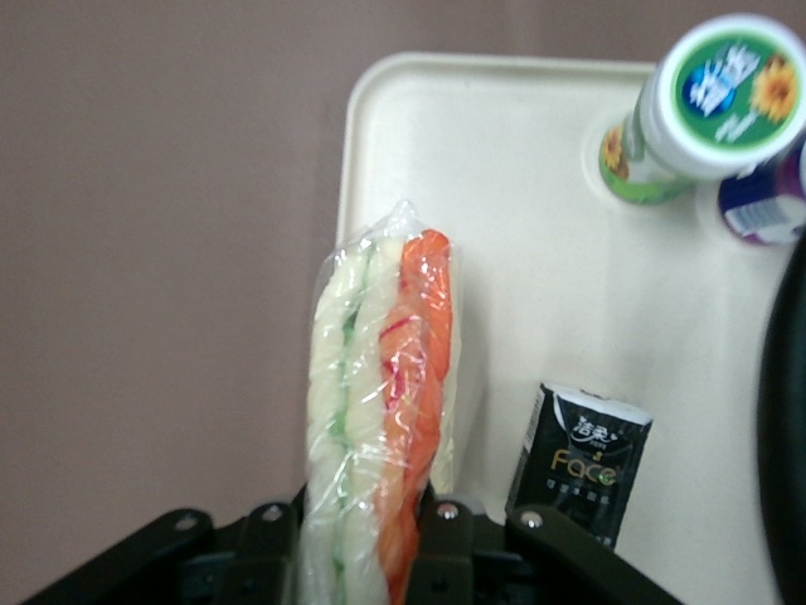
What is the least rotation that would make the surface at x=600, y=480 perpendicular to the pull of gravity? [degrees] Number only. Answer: 2
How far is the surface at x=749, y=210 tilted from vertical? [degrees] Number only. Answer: 4
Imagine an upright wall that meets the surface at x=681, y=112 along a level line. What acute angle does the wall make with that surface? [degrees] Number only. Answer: 89
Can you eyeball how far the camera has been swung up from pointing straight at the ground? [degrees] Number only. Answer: 6
